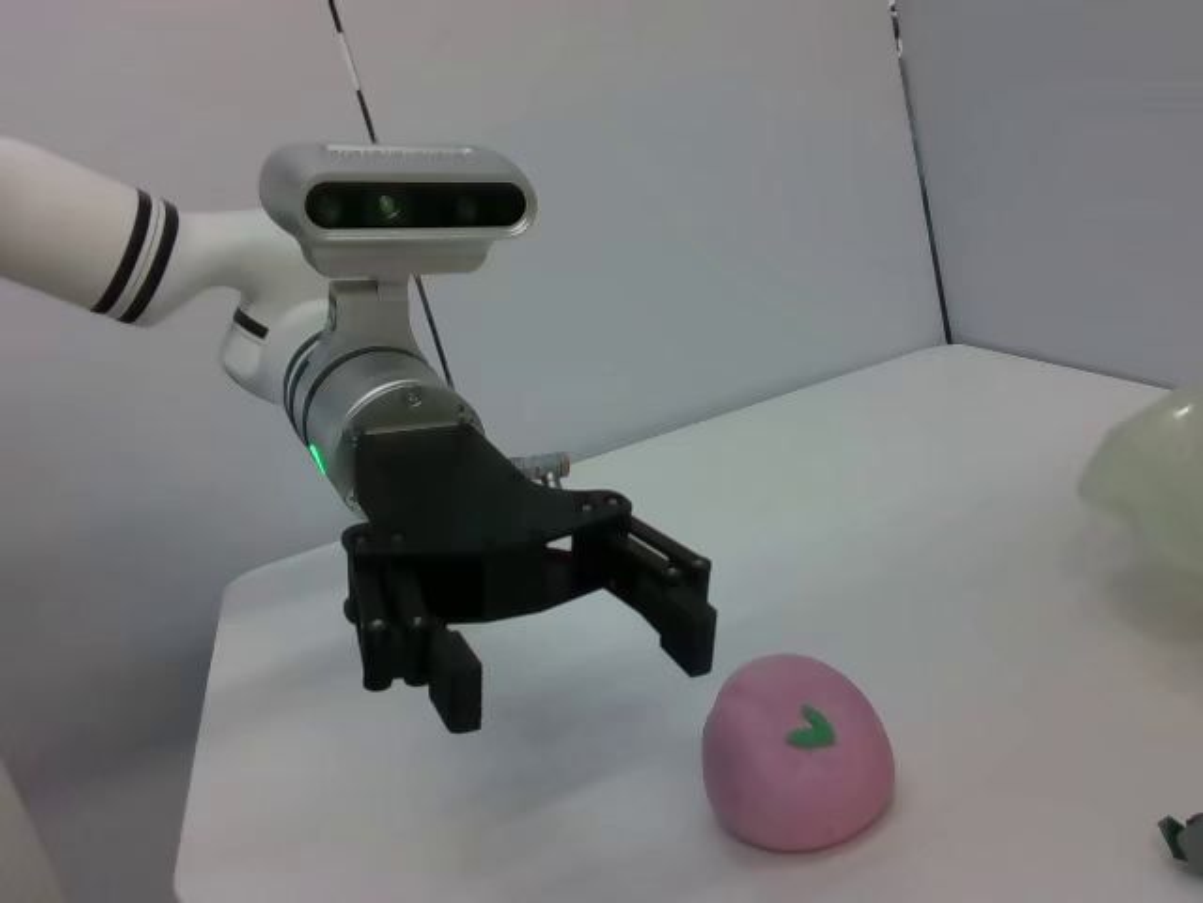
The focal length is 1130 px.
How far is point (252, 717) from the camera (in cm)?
58.4
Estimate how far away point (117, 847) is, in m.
0.85
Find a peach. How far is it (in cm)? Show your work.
Location: (799, 753)
Opposite edges: (790, 656), (804, 853)
Span in pixels = sqrt((804 - 790)**2 + (853 - 656)**2) = 197 px
Real span ~ 6.7 cm
Depth = focal length * real span / span in pixels = 1130 * 6.7 / 197 = 38.4 cm
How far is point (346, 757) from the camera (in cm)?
51.9
